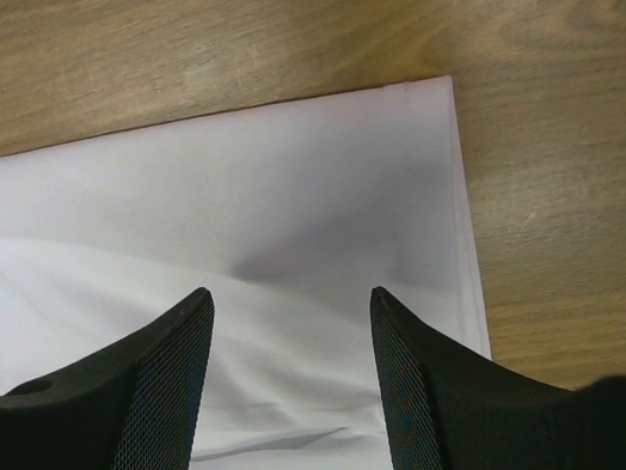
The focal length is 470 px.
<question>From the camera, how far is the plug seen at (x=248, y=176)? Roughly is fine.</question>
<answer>I can't see the plug here.</answer>
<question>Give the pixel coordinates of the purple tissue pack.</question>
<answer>I don't see any purple tissue pack in this image.</answer>
